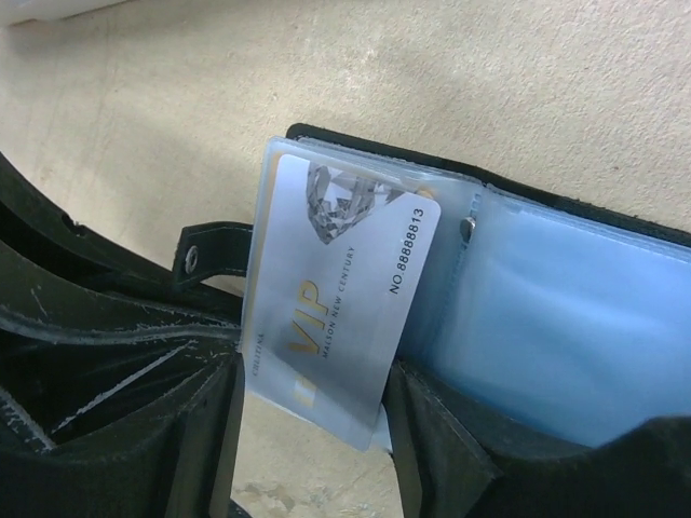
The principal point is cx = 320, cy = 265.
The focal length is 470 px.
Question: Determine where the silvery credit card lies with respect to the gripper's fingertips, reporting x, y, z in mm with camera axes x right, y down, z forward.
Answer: [9, -37, -10]

